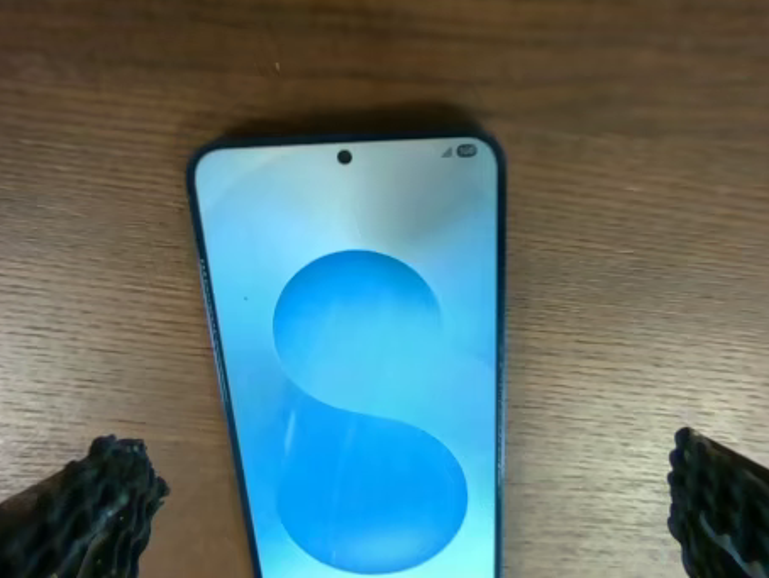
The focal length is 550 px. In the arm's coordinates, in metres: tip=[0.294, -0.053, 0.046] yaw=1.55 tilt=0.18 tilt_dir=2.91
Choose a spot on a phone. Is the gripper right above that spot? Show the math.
Phone: at (351, 222)
Going straight down, the gripper lands at: (407, 347)
Gap right in the image ≈ -0.014 m
Gap up in the image ≈ 0.033 m
Image right, in the arm's axes = (cos(yaw), sin(yaw)) = (cos(1.55), sin(1.55)) = (0.021, 1.000)
Image up, in the arm's axes = (-sin(yaw), cos(yaw)) = (-1.000, 0.021)
Move = gap right · image right + gap up · image up = -0.014 · (0.021, 1.000) + 0.033 · (-1.000, 0.021) = (-0.033, -0.013) m
Target = tip + move = (0.294, -0.053) + (-0.033, -0.013) = (0.261, -0.066) m
Length of the move = √((-0.033)² + (-0.013)²) = 0.035 m
Lined up (within 0.02 m)? 0.035 ≥ 0.02, so no
